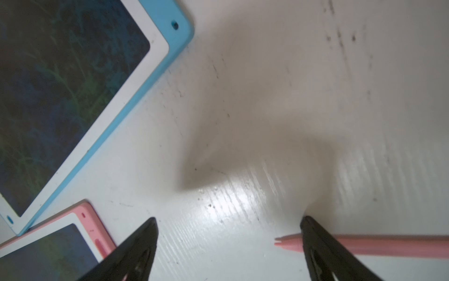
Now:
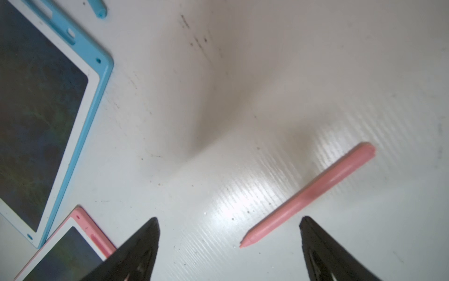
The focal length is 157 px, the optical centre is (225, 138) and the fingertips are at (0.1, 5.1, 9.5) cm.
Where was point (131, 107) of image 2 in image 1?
[201, 100]
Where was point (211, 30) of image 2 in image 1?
[368, 27]
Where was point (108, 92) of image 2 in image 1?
[172, 71]
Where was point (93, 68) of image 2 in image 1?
[162, 34]
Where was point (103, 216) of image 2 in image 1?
[117, 221]
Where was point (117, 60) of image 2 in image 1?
[200, 30]
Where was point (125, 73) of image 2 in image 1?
[207, 52]
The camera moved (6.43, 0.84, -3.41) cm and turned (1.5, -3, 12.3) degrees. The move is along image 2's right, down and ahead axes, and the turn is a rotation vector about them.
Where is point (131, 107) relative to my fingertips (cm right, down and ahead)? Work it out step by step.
Same point in image 1: (201, 100)
Lens distortion: small
With the camera's turn undone = (201, 100) rotated by (-1.5, 3, -12.3) degrees = (202, 110)
Shift in x = 202 - 131 = 71 px
Pixels from centre = 202 - 225 = -23 px
Depth = (focal length × move right - pixels from centre × move ahead) / shift = (157 × 6.43 - (-23) × (-3.41)) / 71 = (1009.51 - 78.43) / 71 = 931.08 / 71 = 13.1 cm
Right of the camera ≈ -7.9 cm
Down from the camera ≈ -2.4 cm
From the fingertips = (right, down, depth) - fingertips = (-7.9, -2.4, 13.1) - (0.1, 5.1, 9.5) = (-8.0, -7.5, 3.6) cm
Is that point where the fingertips would close? no
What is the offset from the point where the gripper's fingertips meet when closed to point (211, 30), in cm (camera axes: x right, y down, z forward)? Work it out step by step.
Same point in image 1: (368, 27)
Lens distortion: small
With the camera's turn undone = (368, 27) rotated by (-1.5, 3, -12.3) degrees = (353, -1)
Shift in x = 353 - 211 = 142 px
Pixels from centre = 353 - 225 = 128 px
Depth = (focal length × move right - pixels from centre × move ahead) / shift = (157 × 6.43 - 128 × (-3.41)) / 142 = (1009.51 - (-436.48)) / 142 = 1445.99 / 142 = 10.2 cm
Right of the camera ≈ -0.9 cm
Down from the camera ≈ -6.6 cm
From the fingertips = (right, down, depth) - fingertips = (-0.9, -6.6, 10.2) - (0.1, 5.1, 9.5) = (-1.0, -11.7, 0.7) cm
Is that point where the fingertips would close? no
